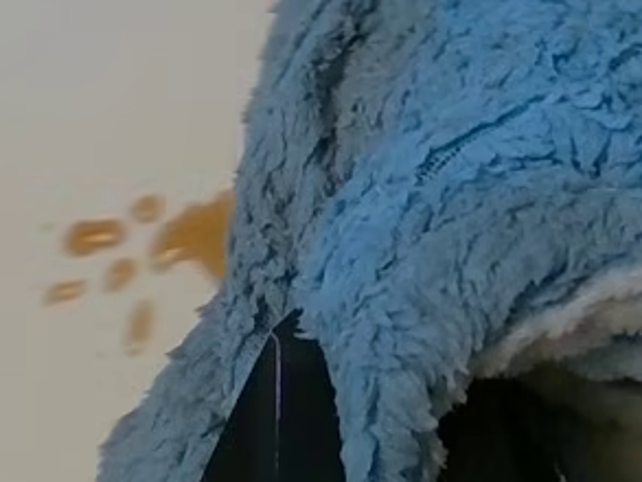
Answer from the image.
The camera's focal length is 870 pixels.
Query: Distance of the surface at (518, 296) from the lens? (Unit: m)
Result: About 0.097 meters.
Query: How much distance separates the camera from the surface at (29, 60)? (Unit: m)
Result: Roughly 0.214 meters.
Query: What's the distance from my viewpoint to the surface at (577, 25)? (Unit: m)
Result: Approximately 0.113 meters.
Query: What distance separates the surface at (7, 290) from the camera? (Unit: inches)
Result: Depth: 7.2 inches.
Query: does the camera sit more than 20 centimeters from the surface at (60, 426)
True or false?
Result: False.
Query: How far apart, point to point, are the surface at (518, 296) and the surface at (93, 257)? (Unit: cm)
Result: Just about 10.5 centimeters.
